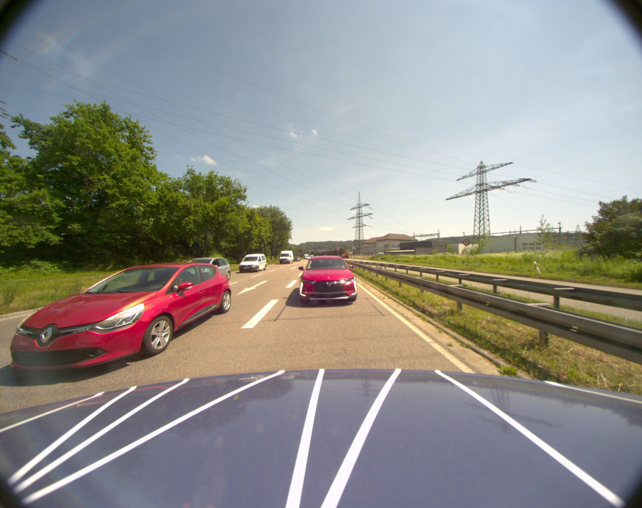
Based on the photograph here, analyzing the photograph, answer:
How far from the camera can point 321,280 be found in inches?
266

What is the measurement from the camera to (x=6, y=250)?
1655 cm

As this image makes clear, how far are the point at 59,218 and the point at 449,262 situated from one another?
43541mm

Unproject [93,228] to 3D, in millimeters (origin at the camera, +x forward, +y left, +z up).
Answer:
(18421, 18713, 2314)

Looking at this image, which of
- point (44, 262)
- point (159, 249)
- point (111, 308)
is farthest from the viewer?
point (159, 249)

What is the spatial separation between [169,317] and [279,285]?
347 inches

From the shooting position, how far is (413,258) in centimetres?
4524

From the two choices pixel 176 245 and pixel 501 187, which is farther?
pixel 501 187

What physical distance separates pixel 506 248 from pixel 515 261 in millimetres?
12410

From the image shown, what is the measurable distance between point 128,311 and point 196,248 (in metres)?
42.4

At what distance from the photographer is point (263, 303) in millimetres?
7906

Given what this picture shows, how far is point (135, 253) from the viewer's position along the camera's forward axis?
2590cm

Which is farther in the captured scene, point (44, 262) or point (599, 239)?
point (599, 239)

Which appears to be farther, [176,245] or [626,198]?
[176,245]

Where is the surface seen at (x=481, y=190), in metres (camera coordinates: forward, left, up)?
(53.77, -38.07, 15.72)

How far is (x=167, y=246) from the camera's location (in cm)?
2970

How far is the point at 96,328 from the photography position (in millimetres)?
3045

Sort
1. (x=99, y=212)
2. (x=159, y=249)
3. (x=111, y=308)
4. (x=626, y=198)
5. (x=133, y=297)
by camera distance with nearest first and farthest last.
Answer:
(x=111, y=308) < (x=133, y=297) < (x=99, y=212) < (x=626, y=198) < (x=159, y=249)

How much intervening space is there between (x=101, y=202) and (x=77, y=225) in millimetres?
3321

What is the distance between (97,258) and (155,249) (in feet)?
45.2

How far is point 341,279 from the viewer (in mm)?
7042

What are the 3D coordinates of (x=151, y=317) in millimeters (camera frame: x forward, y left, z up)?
(3561, 2697, -958)

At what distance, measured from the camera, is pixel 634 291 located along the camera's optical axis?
434 inches
